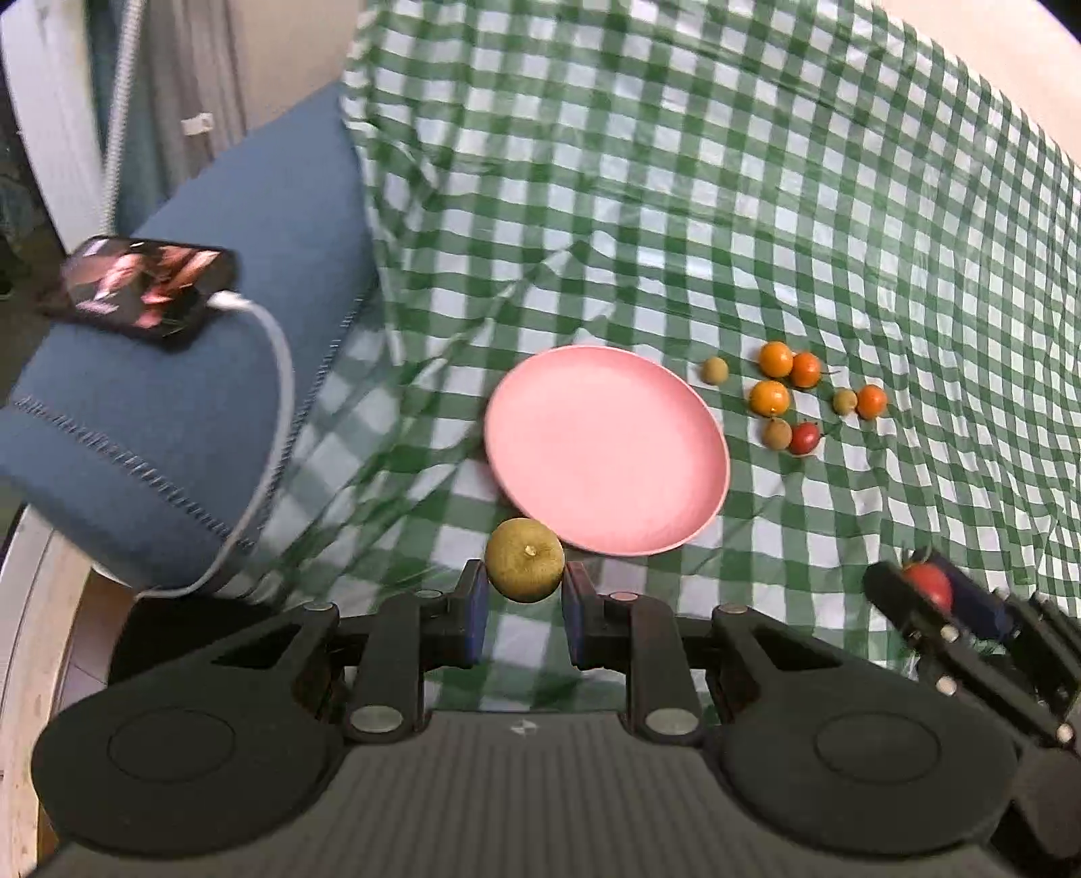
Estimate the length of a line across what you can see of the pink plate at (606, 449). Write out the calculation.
Actual size ≈ 19.5 cm
Opposite edges: (494, 394), (719, 507)
Size in pixels = √((719 − 494)² + (507 − 394)²) = 252 px
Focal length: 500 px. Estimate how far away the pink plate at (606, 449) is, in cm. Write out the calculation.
Depth = focal length × actual size ÷ size in pixels = 500 × 19.5 ÷ 252 = 38.7 cm
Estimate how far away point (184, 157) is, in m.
0.552
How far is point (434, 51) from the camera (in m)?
0.443
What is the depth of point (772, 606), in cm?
33.8
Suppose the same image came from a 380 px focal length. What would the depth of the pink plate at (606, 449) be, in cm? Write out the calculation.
Depth = focal length × actual size ÷ size in pixels = 380 × 19.5 ÷ 252 = 29.4 cm
